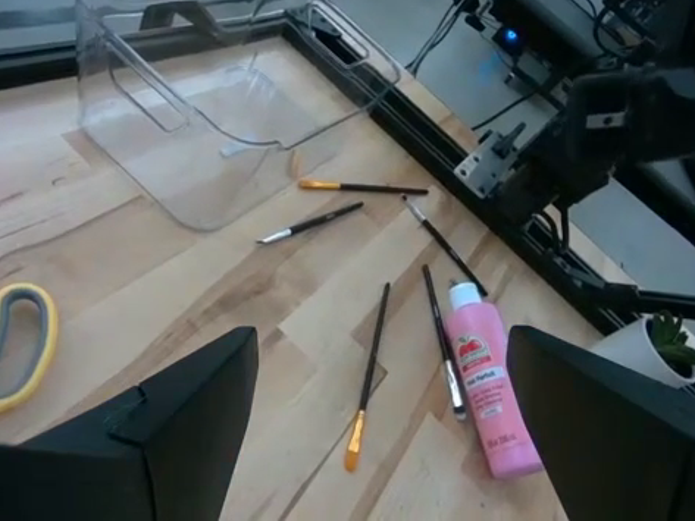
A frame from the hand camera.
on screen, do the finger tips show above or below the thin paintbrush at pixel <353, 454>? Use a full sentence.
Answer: The finger tips appear above the thin paintbrush at pixel <353, 454> in the picture.
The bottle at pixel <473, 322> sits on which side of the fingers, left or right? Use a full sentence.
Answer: To line up with the bottle at pixel <473, 322>, the gripper must shift right.
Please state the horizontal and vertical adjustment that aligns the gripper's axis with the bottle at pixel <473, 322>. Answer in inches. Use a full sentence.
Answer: In the tool frame, pointing the fingers straight at the bottle at pixel <473, 322> calls for a shift of 4.0 in right and 5.1 in down.
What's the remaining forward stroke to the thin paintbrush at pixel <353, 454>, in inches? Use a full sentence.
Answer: The fingertips would draw even with the thin paintbrush at pixel <353, 454> after a forward move of 6.3 in.
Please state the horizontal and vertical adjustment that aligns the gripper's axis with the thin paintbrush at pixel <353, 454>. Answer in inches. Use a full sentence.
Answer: To center the thin paintbrush at pixel <353, 454> on the tool axis, the gripper moves 0.1 in left and 6.9 in down.
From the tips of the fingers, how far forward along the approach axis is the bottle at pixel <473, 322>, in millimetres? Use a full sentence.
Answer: Moving straight along its axis, the tool tip reaches the level of the bottle at pixel <473, 322> after 266 mm.
